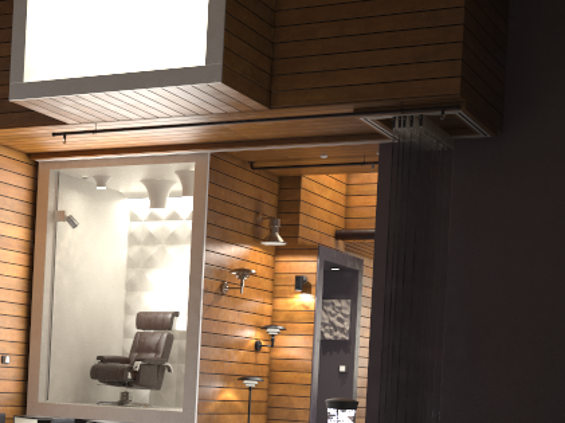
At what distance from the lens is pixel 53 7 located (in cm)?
1054

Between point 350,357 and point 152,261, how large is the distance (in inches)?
102

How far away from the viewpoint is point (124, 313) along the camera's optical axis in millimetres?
13836

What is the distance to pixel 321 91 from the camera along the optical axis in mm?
10020

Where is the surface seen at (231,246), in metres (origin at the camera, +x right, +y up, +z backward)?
(-0.52, -0.35, -12.23)

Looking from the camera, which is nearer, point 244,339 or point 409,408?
point 409,408

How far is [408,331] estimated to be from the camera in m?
9.85

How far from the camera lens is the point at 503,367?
34.4 feet

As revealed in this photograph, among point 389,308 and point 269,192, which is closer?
point 389,308

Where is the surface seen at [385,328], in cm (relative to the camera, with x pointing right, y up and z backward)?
(84, -95, -978)

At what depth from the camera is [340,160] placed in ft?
40.3

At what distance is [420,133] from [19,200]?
456cm

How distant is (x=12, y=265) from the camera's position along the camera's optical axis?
12.2 metres

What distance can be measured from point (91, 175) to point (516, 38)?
15.0 feet

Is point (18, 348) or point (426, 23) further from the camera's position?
point (18, 348)

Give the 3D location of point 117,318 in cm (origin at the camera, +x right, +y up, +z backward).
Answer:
(-191, -123, -1370)

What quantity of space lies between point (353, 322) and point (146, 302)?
96.5 inches

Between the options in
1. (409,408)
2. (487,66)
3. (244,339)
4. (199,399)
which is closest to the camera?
(409,408)

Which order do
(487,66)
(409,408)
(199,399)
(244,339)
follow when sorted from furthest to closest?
1. (244,339)
2. (199,399)
3. (487,66)
4. (409,408)

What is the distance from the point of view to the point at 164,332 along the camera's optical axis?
42.8ft

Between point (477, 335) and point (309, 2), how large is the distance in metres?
3.19

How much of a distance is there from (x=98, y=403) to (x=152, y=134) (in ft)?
10.4

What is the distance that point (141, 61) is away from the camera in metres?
11.7
